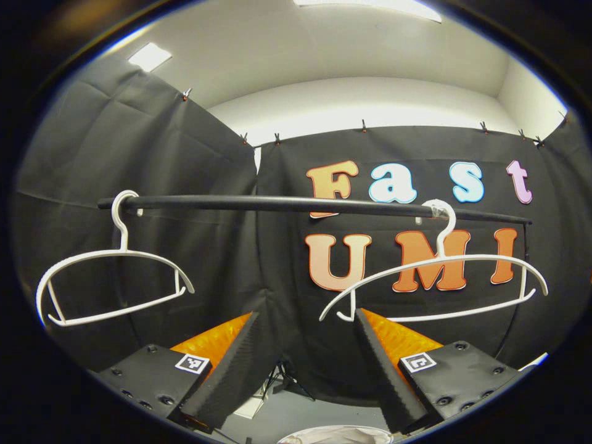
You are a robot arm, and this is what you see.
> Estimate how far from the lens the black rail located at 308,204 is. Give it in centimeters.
Around 22.6 centimeters.
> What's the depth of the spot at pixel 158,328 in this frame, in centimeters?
Roughly 46.3 centimeters from the viewpoint.
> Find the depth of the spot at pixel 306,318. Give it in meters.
Roughly 0.890 meters.
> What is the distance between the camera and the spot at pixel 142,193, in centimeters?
About 51.9 centimeters from the camera.
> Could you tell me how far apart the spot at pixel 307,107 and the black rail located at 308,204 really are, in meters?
Roughly 1.573 meters in a straight line.
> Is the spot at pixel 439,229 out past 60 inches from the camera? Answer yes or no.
No
